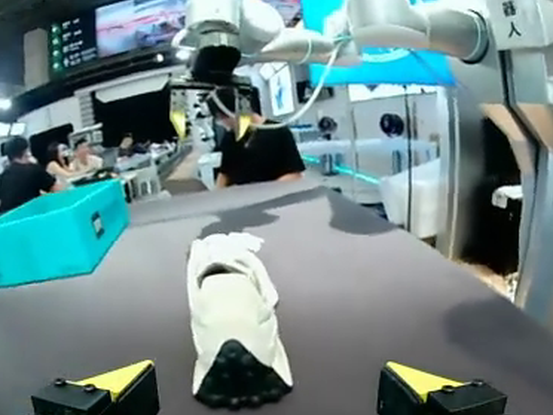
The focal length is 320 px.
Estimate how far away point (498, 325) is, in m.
0.305
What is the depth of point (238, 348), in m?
0.228
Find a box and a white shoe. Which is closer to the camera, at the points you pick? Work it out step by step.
Box: pixel (60, 234), depth ~ 50.9 cm
White shoe: pixel (241, 368), depth ~ 23.2 cm
Depths: 23.2 < 50.9
Closer to the camera: white shoe
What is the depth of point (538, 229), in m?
0.514
